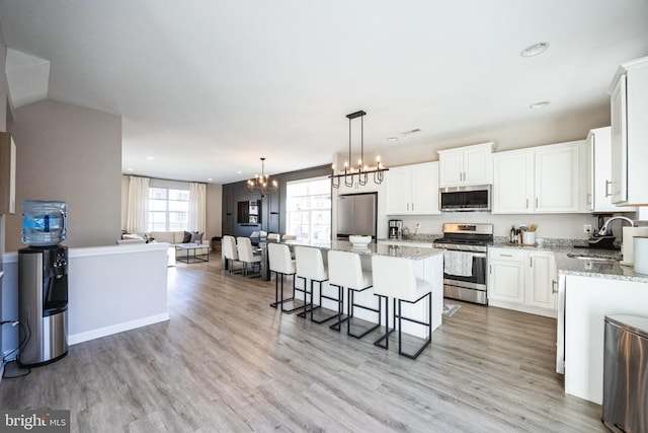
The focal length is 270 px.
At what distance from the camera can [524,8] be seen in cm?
180

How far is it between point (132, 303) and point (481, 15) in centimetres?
433

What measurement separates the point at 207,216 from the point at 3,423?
31.0 ft

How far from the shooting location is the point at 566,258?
254cm

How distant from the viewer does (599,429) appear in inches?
65.3

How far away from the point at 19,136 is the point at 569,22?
5416mm

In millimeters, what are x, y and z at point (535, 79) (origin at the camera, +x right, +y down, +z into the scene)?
(2152, -1394, 2729)

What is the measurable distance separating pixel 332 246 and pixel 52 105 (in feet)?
12.6

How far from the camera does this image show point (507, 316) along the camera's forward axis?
355 centimetres

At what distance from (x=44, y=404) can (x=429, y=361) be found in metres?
2.97

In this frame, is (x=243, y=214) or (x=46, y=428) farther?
(x=243, y=214)

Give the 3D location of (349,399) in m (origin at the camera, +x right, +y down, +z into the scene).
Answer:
(0.19, 1.31, 1.93)

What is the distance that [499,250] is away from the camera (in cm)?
387

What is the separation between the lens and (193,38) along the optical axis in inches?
83.0

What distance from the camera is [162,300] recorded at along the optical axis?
3.39 metres

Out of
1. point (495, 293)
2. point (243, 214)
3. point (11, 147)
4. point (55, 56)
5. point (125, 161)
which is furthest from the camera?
point (243, 214)

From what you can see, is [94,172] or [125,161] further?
[125,161]

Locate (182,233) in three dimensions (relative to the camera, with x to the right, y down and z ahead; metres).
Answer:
(-4.87, 0.59, 9.23)

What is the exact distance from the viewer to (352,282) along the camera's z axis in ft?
9.44

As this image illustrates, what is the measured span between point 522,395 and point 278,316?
8.47ft

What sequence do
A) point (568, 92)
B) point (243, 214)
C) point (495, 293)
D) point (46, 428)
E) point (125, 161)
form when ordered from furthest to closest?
point (243, 214), point (125, 161), point (495, 293), point (568, 92), point (46, 428)

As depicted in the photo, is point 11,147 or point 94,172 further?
point 94,172

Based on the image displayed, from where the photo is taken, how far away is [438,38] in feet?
6.88
